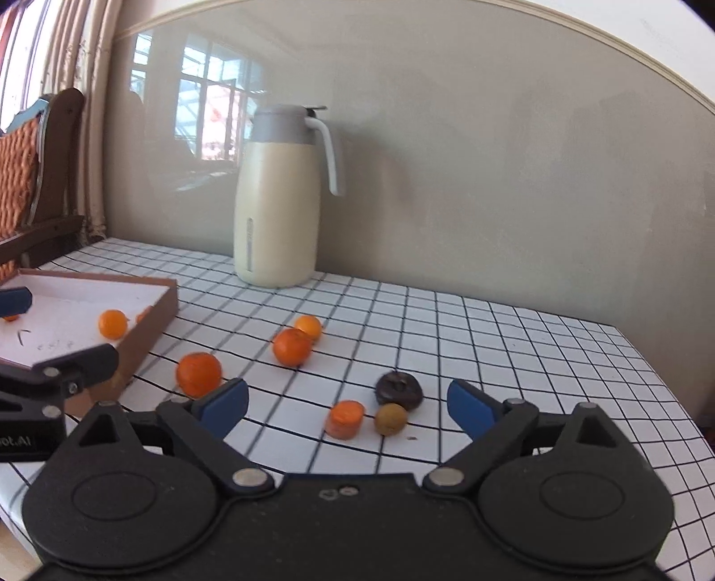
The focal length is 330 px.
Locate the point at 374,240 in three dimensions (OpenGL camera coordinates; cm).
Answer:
(4.4, 11.2, -58.1)

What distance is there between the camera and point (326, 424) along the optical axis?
0.252 m

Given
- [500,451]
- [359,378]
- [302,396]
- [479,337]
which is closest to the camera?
[500,451]

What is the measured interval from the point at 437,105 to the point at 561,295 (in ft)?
1.339

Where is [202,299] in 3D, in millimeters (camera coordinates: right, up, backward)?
(-209, 7, -443)

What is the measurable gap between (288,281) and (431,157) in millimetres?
311

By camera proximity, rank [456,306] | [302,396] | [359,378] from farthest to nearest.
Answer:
1. [456,306]
2. [359,378]
3. [302,396]

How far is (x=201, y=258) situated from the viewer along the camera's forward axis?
1.934ft

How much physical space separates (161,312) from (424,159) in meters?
0.456

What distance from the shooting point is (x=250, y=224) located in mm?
458

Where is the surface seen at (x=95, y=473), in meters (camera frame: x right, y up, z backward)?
(-0.051, -0.034, -0.046)

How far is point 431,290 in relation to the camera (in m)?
0.590

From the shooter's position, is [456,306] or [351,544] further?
[456,306]

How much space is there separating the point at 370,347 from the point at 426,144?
0.352m

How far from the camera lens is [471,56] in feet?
1.377

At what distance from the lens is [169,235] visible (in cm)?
67.1

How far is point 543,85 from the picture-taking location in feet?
1.337

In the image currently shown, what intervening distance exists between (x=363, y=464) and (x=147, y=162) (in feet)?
2.494

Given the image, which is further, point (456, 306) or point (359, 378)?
point (456, 306)

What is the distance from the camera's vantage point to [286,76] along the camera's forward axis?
49.7cm

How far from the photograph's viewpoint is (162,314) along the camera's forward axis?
1.132ft

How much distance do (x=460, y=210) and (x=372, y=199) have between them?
151 millimetres

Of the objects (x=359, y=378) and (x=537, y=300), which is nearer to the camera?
(x=359, y=378)
